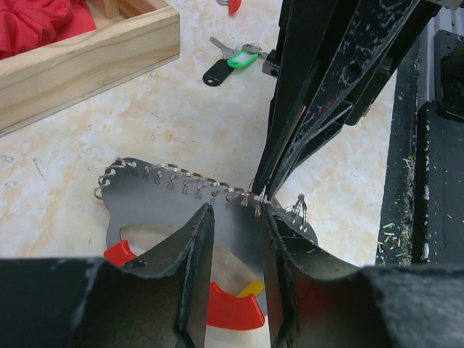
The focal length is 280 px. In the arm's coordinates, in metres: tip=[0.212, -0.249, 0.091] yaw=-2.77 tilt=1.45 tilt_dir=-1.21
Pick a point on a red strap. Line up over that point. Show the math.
Red strap: at (229, 312)
Where the gripper would land: (232, 233)
Offset right in the picture ~ 0.001 m
Offset up in the picture ~ -0.041 m
Picture right, in the arm's axes = (cos(yaw), sin(yaw)) = (cos(-2.77), sin(-2.77)) = (-0.932, -0.363)
Picture up, in the arm's axes = (-sin(yaw), cos(yaw)) = (0.363, -0.932)
Move = offset right * picture right + offset up * picture up = 0.001 * (-0.932, -0.363) + (-0.041) * (0.363, -0.932) = (-0.016, 0.038) m
New position = tip + move = (0.212, -0.249) + (-0.016, 0.038) = (0.196, -0.211) m
Length of the move = sqrt((-0.016)**2 + 0.038**2) = 0.041 m
Lined up already (within 0.02 m)? 0.041 >= 0.02, so no
